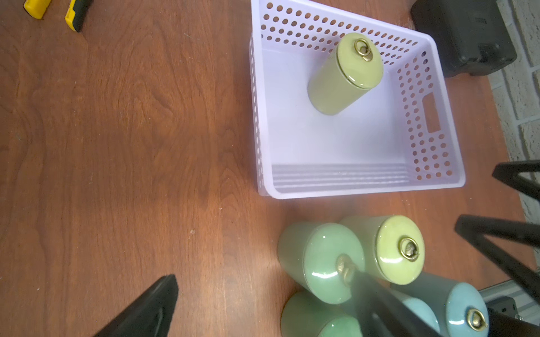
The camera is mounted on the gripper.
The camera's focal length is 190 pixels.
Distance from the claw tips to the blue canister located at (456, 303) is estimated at 0.311 metres.
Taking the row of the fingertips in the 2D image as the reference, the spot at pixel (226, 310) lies below it.
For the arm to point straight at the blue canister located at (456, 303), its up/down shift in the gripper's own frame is 0.167 metres down.
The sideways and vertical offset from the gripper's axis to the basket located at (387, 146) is 0.236 metres right and 0.037 metres down.
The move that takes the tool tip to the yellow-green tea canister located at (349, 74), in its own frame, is 0.115 metres right, 0.083 metres up and 0.227 metres forward.
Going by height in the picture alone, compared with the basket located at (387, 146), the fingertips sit lower.
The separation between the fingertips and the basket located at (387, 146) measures 0.374 metres.
